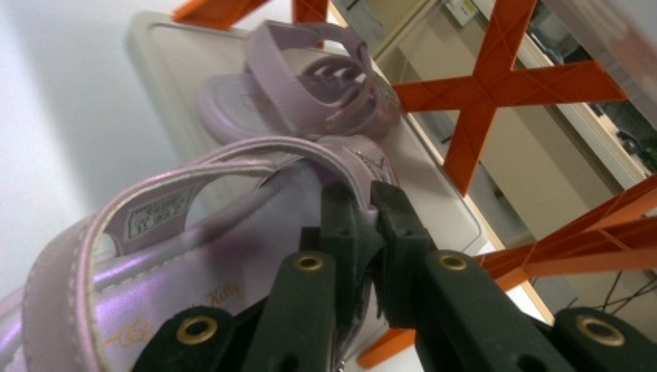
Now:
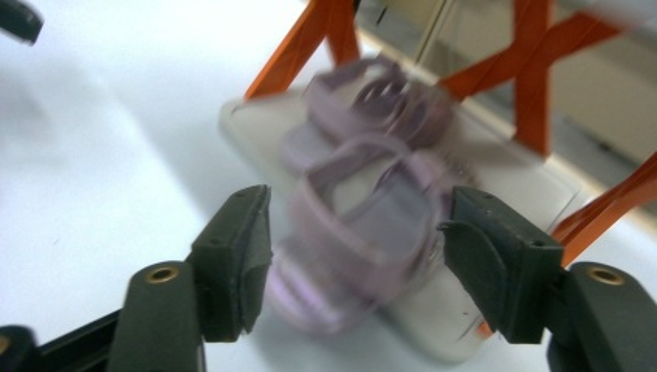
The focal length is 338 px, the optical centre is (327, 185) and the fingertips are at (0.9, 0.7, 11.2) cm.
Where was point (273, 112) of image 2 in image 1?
[202, 46]
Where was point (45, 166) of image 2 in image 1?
out of view
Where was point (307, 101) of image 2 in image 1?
[246, 47]
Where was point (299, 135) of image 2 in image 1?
[227, 86]
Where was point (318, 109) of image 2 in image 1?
[258, 64]
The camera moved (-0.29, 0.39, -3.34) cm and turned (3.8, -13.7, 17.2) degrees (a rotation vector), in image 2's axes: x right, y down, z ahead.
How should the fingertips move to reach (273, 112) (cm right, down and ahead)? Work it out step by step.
In image 1: (202, 46)
Lens distortion: small, but the parallax is too slight for a reliable depth
Estimated depth ≈ 28.3 cm
Right of the camera = (x − centre x) × depth ÷ focal length = (273 − 327) × 28.3 ÷ 338 = -4.5 cm
Down from the camera = (y − centre y) × depth ÷ focal length = (112 − 185) × 28.3 ÷ 338 = -6.1 cm
From the fingertips = (right, down, depth) − fingertips = (-4.5, -6.1, 28.3) − (0.9, 0.7, 11.2) = (-5.4, -6.8, 17.1) cm
If I closed now, would that point be between the fingertips? no
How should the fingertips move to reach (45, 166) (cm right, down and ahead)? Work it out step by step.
In image 1: out of view, so can't triangulate
Estimated depth ≈ 20.3 cm
Right of the camera ≈ -17.1 cm
Down from the camera ≈ -1.2 cm
From the fingertips = (right, down, depth) − fingertips = (-17.1, -1.2, 20.3) − (0.9, 0.7, 11.2) = (-18.0, -1.9, 9.1) cm
If I closed now, would that point be between the fingertips? no
